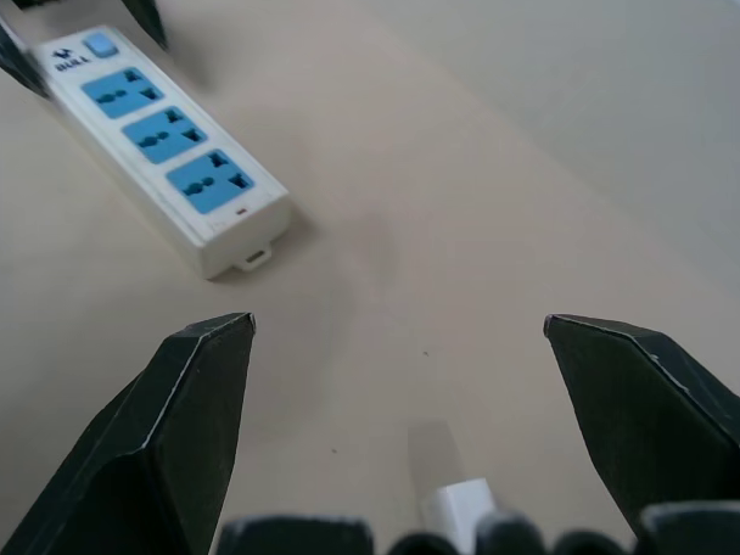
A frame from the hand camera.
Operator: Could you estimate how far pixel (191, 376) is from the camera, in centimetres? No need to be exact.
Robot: 7
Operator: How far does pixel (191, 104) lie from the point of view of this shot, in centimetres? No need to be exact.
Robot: 27
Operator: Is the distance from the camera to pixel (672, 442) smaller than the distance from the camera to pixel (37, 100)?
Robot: Yes
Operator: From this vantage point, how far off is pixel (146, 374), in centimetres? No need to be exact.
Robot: 7
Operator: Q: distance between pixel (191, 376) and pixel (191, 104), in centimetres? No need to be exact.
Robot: 24
